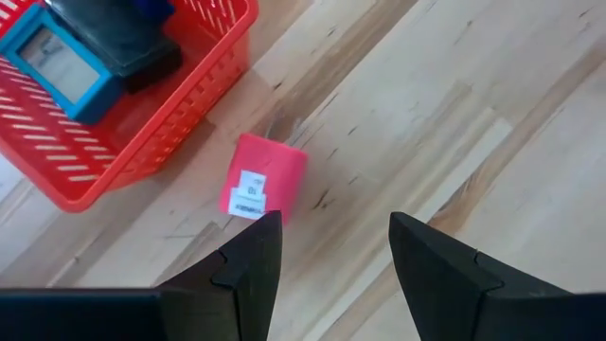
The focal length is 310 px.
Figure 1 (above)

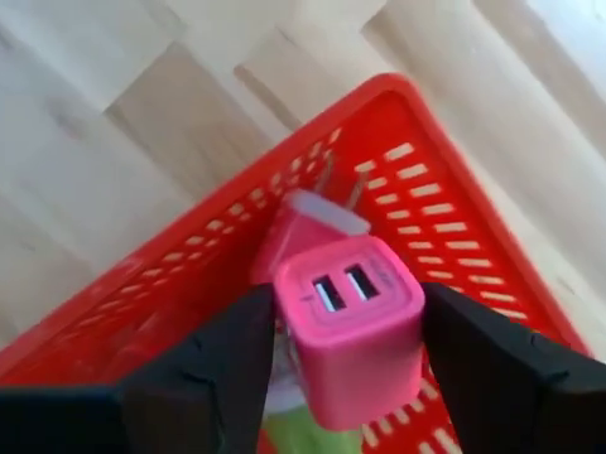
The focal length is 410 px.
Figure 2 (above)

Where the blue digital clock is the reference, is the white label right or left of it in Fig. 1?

right

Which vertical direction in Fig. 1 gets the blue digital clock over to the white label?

down

